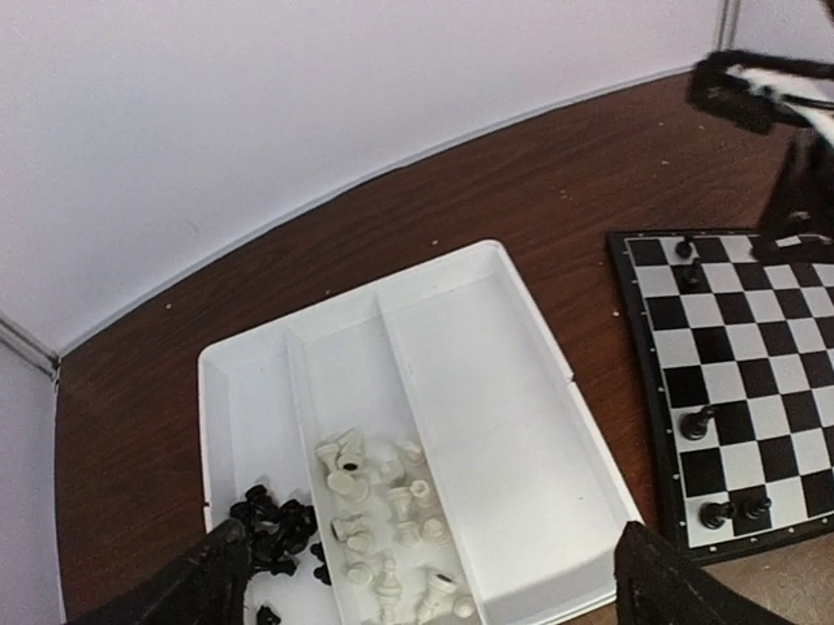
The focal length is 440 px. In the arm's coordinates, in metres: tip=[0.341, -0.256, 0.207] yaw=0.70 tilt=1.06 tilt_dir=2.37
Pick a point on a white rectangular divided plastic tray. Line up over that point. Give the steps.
White rectangular divided plastic tray: pixel (438, 354)
Going straight down, the gripper lands at: (486, 580)
Error right in the picture ≈ -0.029 m
Error up in the picture ≈ 0.168 m
Picture right, in the arm's axes = (cos(yaw), sin(yaw)) = (cos(0.70), sin(0.70)) = (0.765, 0.644)
Picture up, in the arm's axes = (-sin(yaw), cos(yaw)) = (-0.644, 0.765)
Move = error right × picture right + error up × picture up = -0.029 × (0.765, 0.644) + 0.168 × (-0.644, 0.765) = (-0.130, 0.110) m
Goal = tip + move = (0.341, -0.256) + (-0.130, 0.110) = (0.211, -0.146) m
Distance to move = √((-0.130)² + 0.110²) = 0.170 m
Lined up before the move (within 0.02 m)? 0.170 ≥ 0.02, so no
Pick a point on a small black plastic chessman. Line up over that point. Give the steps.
Small black plastic chessman: pixel (696, 422)
Going straight down, the gripper lands at: (486, 580)
Error right in the picture ≈ 0.145 m
Error up in the picture ≈ 0.081 m
Picture right, in the arm's axes = (cos(yaw), sin(yaw)) = (cos(0.70), sin(0.70)) = (0.765, 0.644)
Picture up, in the arm's axes = (-sin(yaw), cos(yaw)) = (-0.644, 0.765)
Move = error right × picture right + error up × picture up = 0.145 × (0.765, 0.644) + 0.081 × (-0.644, 0.765) = (0.059, 0.155) m
Goal = tip + move = (0.341, -0.256) + (0.059, 0.155) = (0.400, -0.101) m
Distance to move = √(0.059² + 0.155²) = 0.166 m
Lined up before the move (within 0.02 m)? 0.166 ≥ 0.02, so no
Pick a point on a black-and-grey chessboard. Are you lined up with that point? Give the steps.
Black-and-grey chessboard: pixel (734, 339)
Going straight down, the gripper lands at: (486, 580)
Error right in the picture ≈ 0.205 m
Error up in the picture ≈ 0.146 m
Picture right, in the arm's axes = (cos(yaw), sin(yaw)) = (cos(0.70), sin(0.70)) = (0.765, 0.644)
Picture up, in the arm's axes = (-sin(yaw), cos(yaw)) = (-0.644, 0.765)
Move = error right × picture right + error up × picture up = 0.205 × (0.765, 0.644) + 0.146 × (-0.644, 0.765) = (0.063, 0.244) m
Goal = tip + move = (0.341, -0.256) + (0.063, 0.244) = (0.404, -0.012) m
Distance to move = √(0.063² + 0.244²) = 0.252 m
Lined up (within 0.02 m)? 0.252 ≥ 0.02, so no
